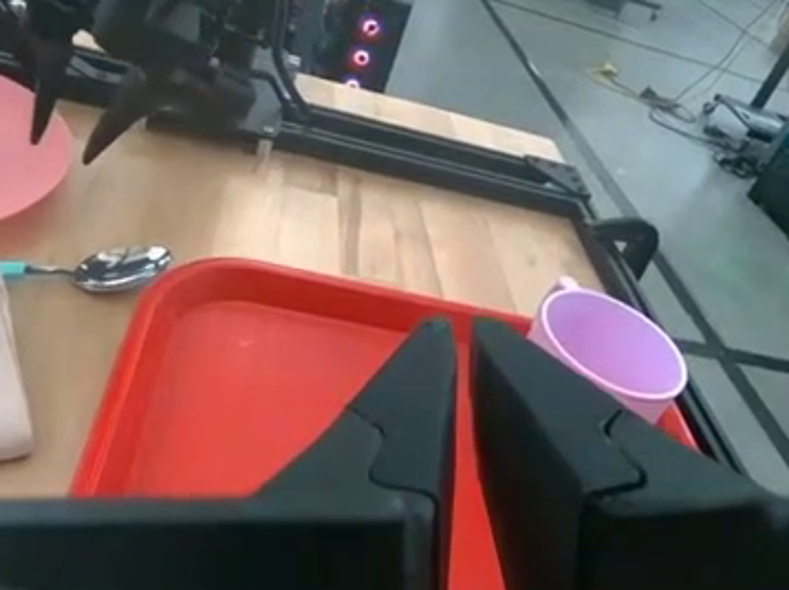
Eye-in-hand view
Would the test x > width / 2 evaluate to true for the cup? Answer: yes
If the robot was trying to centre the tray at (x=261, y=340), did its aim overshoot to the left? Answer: no
